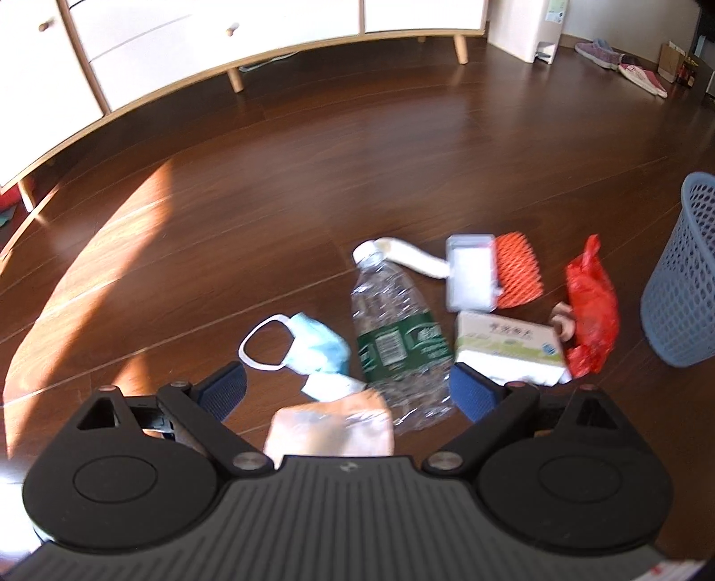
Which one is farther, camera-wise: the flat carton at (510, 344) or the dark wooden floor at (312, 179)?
The dark wooden floor
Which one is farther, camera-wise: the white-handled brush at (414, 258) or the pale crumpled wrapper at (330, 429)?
The white-handled brush
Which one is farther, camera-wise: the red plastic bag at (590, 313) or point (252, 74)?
Point (252, 74)
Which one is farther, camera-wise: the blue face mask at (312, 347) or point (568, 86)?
Point (568, 86)
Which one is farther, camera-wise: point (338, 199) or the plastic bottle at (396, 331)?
Point (338, 199)
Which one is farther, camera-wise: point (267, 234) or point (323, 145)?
Point (323, 145)
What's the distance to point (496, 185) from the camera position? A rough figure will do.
48 cm
